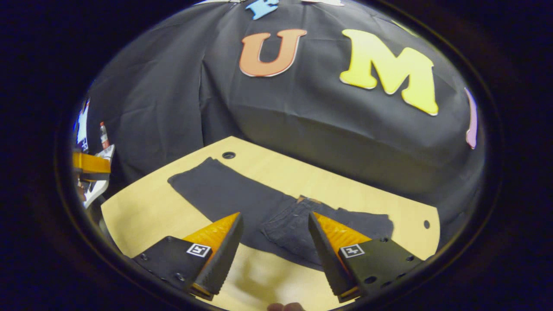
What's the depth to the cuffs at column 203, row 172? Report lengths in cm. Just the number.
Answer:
41.0
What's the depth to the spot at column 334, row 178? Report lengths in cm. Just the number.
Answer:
47.5
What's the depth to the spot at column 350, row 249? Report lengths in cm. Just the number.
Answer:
6.3
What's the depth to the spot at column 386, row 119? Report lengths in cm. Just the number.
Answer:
32.1
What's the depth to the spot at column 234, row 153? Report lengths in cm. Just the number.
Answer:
55.7
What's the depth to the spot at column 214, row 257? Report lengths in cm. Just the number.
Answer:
6.0
